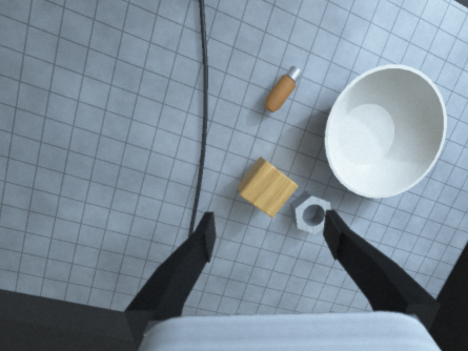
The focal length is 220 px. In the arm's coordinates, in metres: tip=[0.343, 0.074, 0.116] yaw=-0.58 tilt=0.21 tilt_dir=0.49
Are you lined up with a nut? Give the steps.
Nut: at (311, 222)
Going straight down, the gripper lands at: (261, 203)
Offset right in the picture ≈ 0.062 m
Offset up in the picture ≈ -0.035 m
Picture right, in the arm's axes = (cos(yaw), sin(yaw)) = (cos(-0.58), sin(-0.58)) = (0.836, -0.548)
Picture up, in the arm's axes = (-sin(yaw), cos(yaw)) = (0.548, 0.836)
Move = offset right × picture right + offset up × picture up = 0.062 × (0.836, -0.548) + (-0.035) × (0.548, 0.836) = (0.033, -0.063) m
Target = tip + move = (0.343, 0.074) + (0.033, -0.063) = (0.376, 0.011) m
Distance to move = √(0.033² + (-0.063)²) = 0.071 m
Lined up (within 0.02 m)? 0.071 ≥ 0.02, so no
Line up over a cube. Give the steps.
Cube: at (266, 187)
Going straight down, the gripper lands at: (261, 203)
Offset right in the picture ≈ 0.005 m
Offset up in the picture ≈ 0.015 m
Picture right, in the arm's axes = (cos(yaw), sin(yaw)) = (cos(-0.58), sin(-0.58)) = (0.836, -0.548)
Picture up, in the arm's axes = (-sin(yaw), cos(yaw)) = (0.548, 0.836)
Move = offset right × picture right + offset up × picture up = 0.005 × (0.836, -0.548) + 0.015 × (0.548, 0.836) = (0.012, 0.010) m
Target = tip + move = (0.343, 0.074) + (0.012, 0.010) = (0.355, 0.084) m
Distance to move = √(0.012² + 0.010²) = 0.016 m
Lined up before moving (within 0.02 m)? 0.016 < 0.02, so yes
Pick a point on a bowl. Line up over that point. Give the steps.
Bowl: at (385, 130)
Going straight down, the gripper lands at: (261, 203)
Offset right in the picture ≈ 0.144 m
Offset up in the picture ≈ 0.065 m
Picture right, in the arm's axes = (cos(yaw), sin(yaw)) = (cos(-0.58), sin(-0.58)) = (0.836, -0.548)
Picture up, in the arm's axes = (-sin(yaw), cos(yaw)) = (0.548, 0.836)
Move = offset right × picture right + offset up × picture up = 0.144 × (0.836, -0.548) + 0.065 × (0.548, 0.836) = (0.156, -0.025) m
Target = tip + move = (0.343, 0.074) + (0.156, -0.025) = (0.499, 0.049) m
Distance to move = √(0.156² + (-0.025)²) = 0.158 m
Lined up before moving (within 0.02 m)? 0.158 ≥ 0.02, so no
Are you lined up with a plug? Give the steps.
Plug: at (283, 89)
Going straight down, the gripper lands at: (261, 203)
Offset right in the picture ≈ 0.025 m
Offset up in the picture ≈ 0.104 m
Picture right, in the arm's axes = (cos(yaw), sin(yaw)) = (cos(-0.58), sin(-0.58)) = (0.836, -0.548)
Picture up, in the arm's axes = (-sin(yaw), cos(yaw)) = (0.548, 0.836)
Move = offset right × picture right + offset up × picture up = 0.025 × (0.836, -0.548) + 0.104 × (0.548, 0.836) = (0.078, 0.073) m
Target = tip + move = (0.343, 0.074) + (0.078, 0.073) = (0.421, 0.147) m
Distance to move = √(0.078² + 0.073²) = 0.107 m
Lined up (within 0.02 m)? 0.107 ≥ 0.02, so no
